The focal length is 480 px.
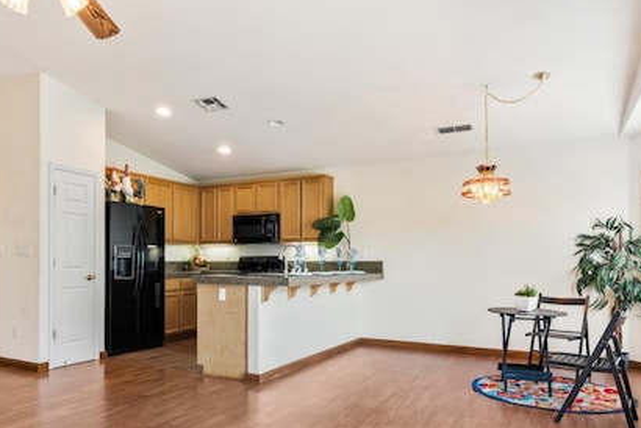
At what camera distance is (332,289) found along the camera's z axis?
5.92 metres

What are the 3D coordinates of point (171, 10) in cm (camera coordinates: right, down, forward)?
(-116, -155, 373)

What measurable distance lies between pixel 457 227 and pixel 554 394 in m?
2.55

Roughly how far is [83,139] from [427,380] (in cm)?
448

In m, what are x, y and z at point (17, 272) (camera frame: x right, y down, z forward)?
(-3.24, 0.62, 4.80)

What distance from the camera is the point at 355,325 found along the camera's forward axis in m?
6.62

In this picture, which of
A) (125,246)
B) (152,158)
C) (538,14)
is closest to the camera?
(538,14)

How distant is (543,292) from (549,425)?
2700 millimetres

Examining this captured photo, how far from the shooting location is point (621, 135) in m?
5.77

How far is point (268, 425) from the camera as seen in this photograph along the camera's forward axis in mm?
3203

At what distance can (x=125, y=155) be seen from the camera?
22.2 ft

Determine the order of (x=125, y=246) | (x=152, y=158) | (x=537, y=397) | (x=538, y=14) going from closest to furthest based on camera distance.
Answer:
(x=538, y=14), (x=537, y=397), (x=125, y=246), (x=152, y=158)

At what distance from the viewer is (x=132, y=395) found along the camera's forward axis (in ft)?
12.4

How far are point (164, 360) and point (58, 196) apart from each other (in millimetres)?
2162

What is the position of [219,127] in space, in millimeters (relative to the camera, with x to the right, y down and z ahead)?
(-1254, -1048, 5918)

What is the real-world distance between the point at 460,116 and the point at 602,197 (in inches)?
75.3

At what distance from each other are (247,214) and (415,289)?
267 centimetres

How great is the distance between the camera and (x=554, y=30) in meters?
3.72

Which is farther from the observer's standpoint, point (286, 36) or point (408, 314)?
point (408, 314)

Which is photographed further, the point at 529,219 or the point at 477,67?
the point at 529,219

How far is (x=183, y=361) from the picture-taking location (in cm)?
521

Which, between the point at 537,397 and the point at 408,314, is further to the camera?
the point at 408,314

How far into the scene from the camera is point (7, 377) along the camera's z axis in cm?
430
